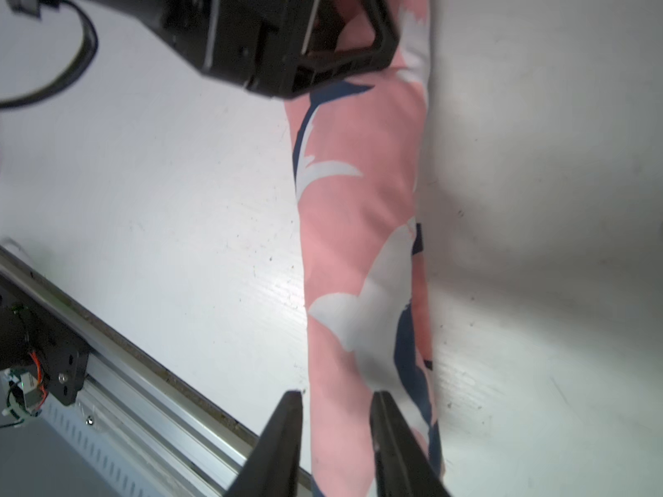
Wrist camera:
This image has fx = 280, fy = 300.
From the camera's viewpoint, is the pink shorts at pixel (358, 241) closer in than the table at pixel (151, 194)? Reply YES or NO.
YES
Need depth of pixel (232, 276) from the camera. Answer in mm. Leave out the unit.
224
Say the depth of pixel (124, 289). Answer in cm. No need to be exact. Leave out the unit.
27
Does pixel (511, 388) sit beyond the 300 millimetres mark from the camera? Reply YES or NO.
NO
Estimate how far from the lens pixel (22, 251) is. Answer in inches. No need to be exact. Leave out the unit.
13
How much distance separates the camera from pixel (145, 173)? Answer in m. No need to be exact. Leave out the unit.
0.25
